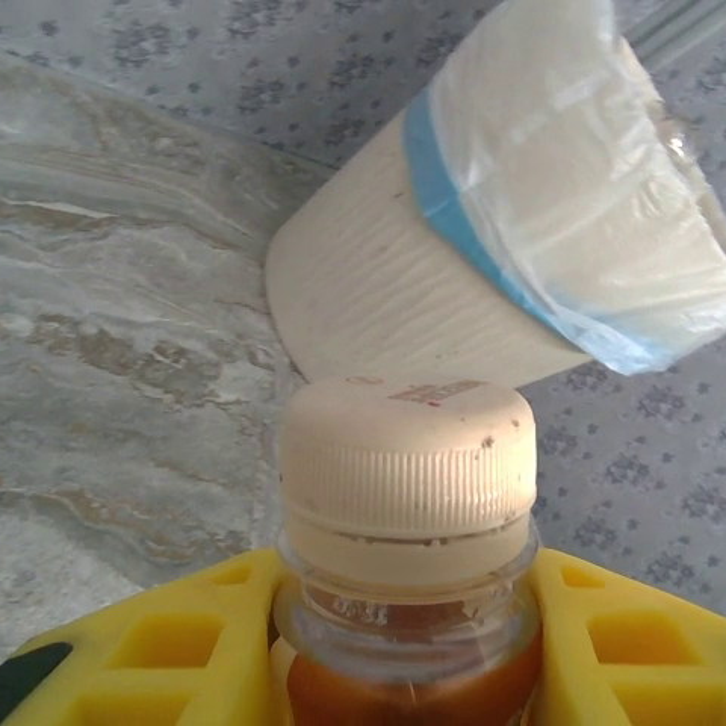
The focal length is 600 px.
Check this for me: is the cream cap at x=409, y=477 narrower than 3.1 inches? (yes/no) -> yes
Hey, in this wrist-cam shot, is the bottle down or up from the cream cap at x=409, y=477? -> down
